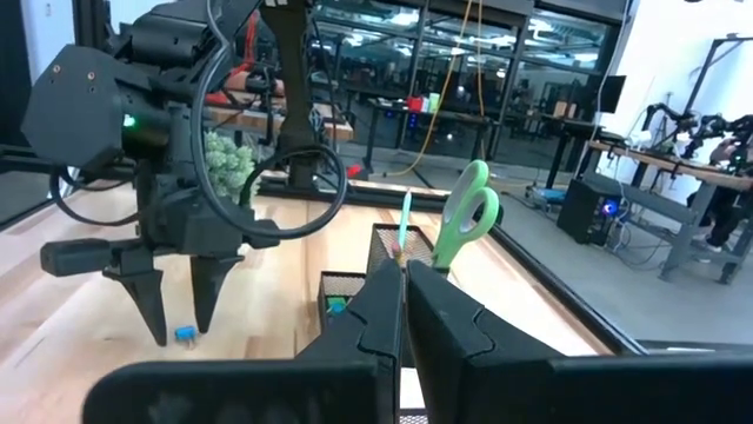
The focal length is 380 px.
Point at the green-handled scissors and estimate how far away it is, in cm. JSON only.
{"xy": [472, 196], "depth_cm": 30.9}
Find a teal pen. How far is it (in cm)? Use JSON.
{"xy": [408, 198], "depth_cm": 41.1}
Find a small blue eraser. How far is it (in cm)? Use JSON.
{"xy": [184, 331], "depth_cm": 34.4}
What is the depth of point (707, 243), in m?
2.980
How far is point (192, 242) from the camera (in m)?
0.293
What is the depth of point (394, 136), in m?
4.569
